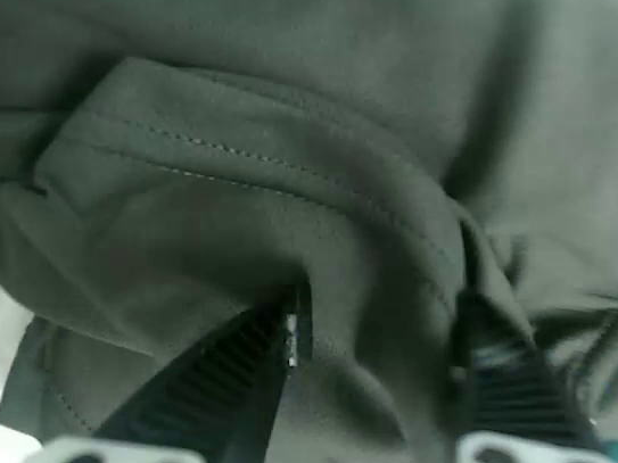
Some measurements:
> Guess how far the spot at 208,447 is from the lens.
8.3 cm
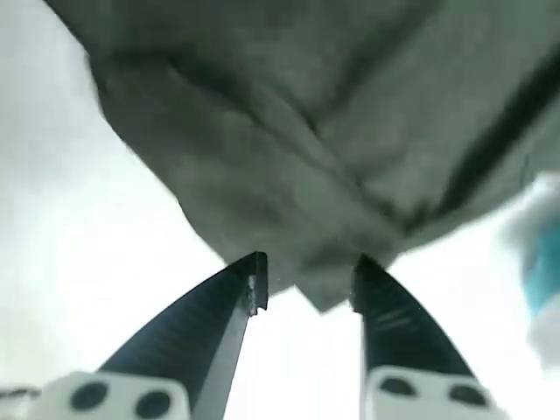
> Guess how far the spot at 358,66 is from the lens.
14.3 cm
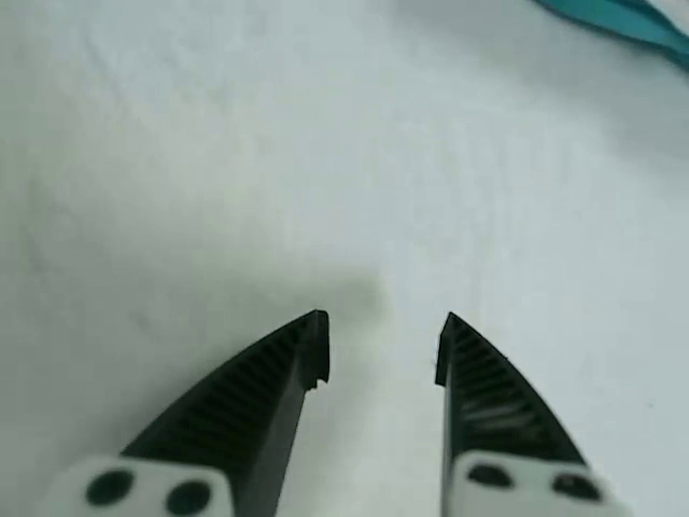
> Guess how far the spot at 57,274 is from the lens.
12.9 cm
